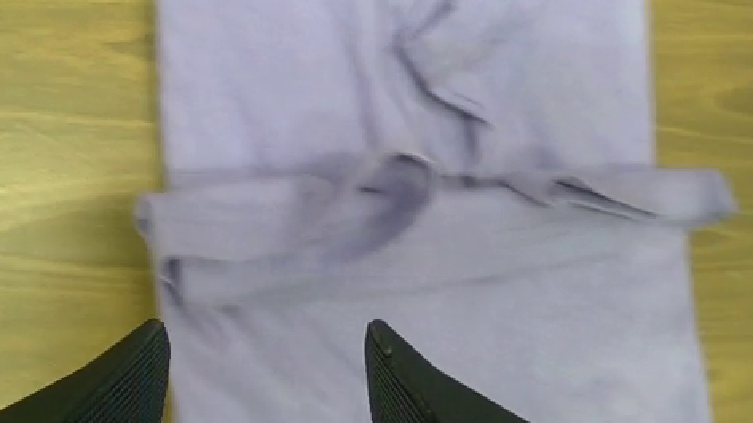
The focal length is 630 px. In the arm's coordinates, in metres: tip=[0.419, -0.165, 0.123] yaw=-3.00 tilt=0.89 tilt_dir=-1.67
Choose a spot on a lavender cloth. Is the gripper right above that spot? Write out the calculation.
Lavender cloth: pixel (413, 59)
Going straight down, the gripper lands at: (204, 294)
Offset right in the picture ≈ 0.093 m
Offset up in the picture ≈ 0.099 m
Picture right, in the arm's axes = (cos(yaw), sin(yaw)) = (cos(-3.00), sin(-3.00)) = (-0.990, -0.141)
Picture up, in the arm's axes = (-sin(yaw), cos(yaw)) = (0.141, -0.990)
Move = offset right × picture right + offset up × picture up = 0.093 × (-0.990, -0.141) + 0.099 × (0.141, -0.990) = (-0.078, -0.111) m
New position = tip + move = (0.419, -0.165) + (-0.078, -0.111) = (0.341, -0.276) m
Distance to move = √((-0.078)² + (-0.111)²) = 0.136 m
Lined up (within 0.02 m)? 0.136 ≥ 0.02, so no
